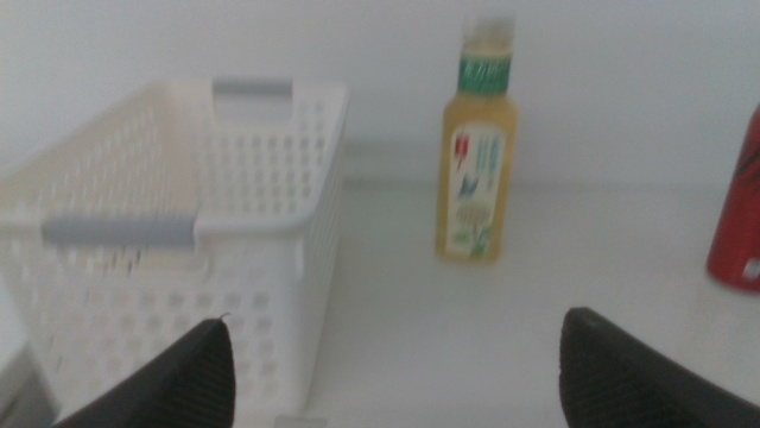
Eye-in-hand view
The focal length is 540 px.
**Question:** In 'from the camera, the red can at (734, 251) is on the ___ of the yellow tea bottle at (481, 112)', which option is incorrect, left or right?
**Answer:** left

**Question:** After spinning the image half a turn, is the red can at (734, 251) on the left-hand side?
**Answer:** yes

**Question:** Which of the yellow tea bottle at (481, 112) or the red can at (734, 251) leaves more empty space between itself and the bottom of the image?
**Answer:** the yellow tea bottle

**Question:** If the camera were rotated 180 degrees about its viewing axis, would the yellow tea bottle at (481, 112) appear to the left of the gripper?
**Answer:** yes

